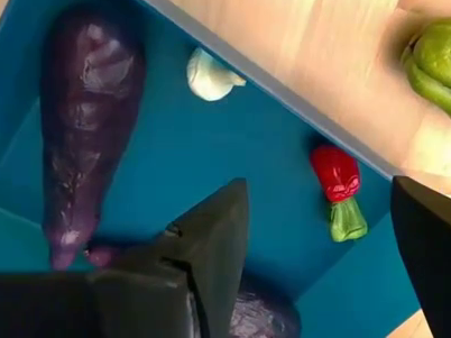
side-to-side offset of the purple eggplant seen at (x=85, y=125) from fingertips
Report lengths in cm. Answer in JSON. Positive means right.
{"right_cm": -10.1}
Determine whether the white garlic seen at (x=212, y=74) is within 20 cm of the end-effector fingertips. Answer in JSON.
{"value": true}
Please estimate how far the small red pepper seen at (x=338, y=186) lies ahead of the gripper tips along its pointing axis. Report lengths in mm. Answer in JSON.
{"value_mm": 106}
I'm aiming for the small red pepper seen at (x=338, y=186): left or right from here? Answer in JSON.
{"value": "right"}
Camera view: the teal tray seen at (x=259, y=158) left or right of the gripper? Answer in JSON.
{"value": "left"}
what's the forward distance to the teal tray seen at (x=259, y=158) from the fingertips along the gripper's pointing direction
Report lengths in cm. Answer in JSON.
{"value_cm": 12.6}
